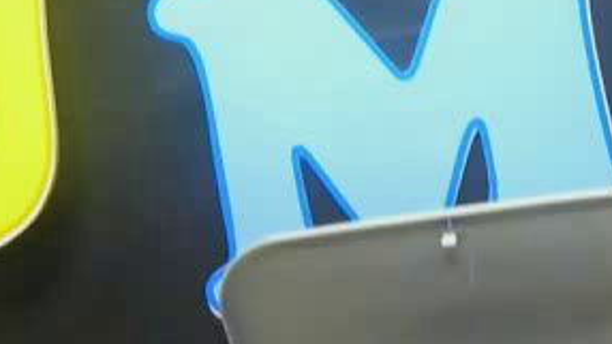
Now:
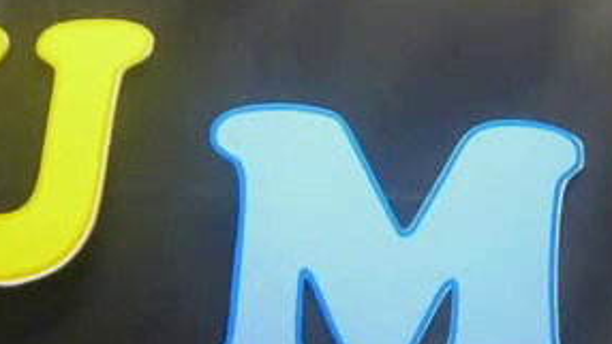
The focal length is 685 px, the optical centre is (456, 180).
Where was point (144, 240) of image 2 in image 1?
[115, 158]
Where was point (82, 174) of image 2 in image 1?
[31, 103]
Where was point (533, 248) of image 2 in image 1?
[567, 61]
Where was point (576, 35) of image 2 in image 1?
out of view
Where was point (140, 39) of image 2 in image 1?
out of view
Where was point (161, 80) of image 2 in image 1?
out of view
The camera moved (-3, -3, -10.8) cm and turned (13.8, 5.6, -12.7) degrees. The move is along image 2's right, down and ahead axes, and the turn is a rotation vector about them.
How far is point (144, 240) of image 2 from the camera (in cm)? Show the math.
In image 1: (115, 158)
Lens distortion: too large to triangulate
Depth ≈ 54.3 cm
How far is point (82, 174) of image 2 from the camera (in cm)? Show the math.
In image 1: (31, 103)
Lens distortion: too large to triangulate
Depth ≈ 53.8 cm
